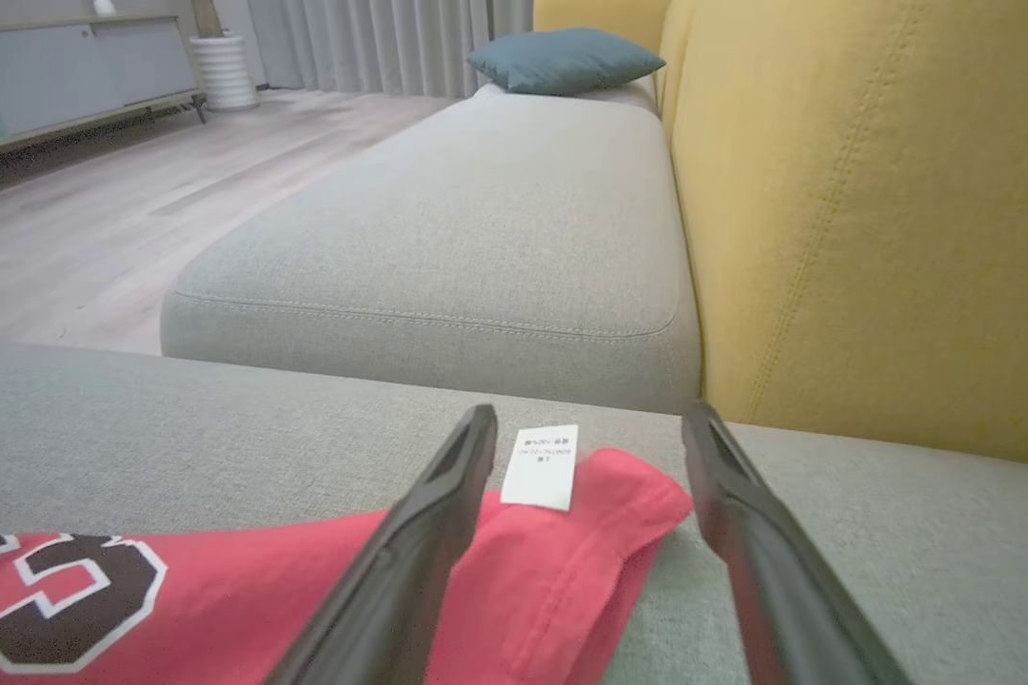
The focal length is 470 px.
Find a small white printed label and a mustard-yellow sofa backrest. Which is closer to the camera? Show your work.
Small white printed label: at (542, 465), depth ≈ 17.5 cm
Mustard-yellow sofa backrest: at (924, 189), depth ≈ 26.4 cm
Comparison: 17.5 < 26.4
Answer: small white printed label
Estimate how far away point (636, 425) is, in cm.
29.4
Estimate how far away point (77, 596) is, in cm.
12.7
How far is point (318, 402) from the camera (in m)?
0.28
